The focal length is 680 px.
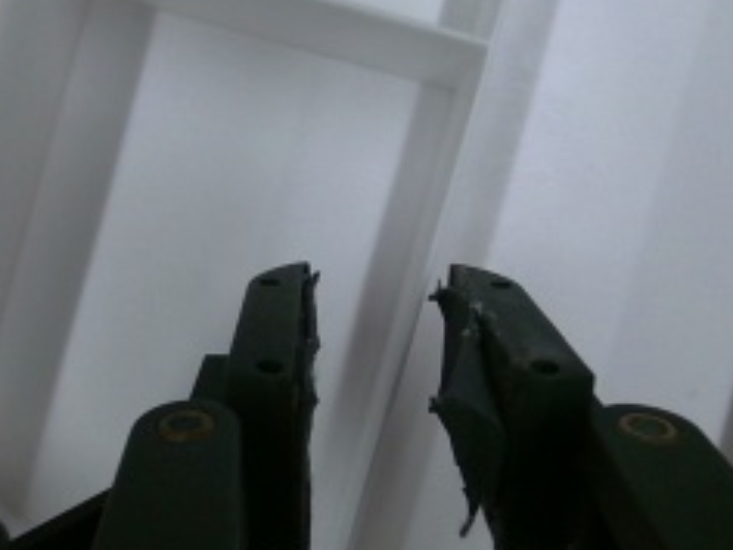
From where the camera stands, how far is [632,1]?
17.4 cm

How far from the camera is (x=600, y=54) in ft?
0.567

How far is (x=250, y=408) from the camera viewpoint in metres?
0.076

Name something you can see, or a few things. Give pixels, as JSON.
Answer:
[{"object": "white divider wall", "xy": [411, 302]}]

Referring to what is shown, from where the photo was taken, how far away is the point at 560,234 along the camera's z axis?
0.172 metres
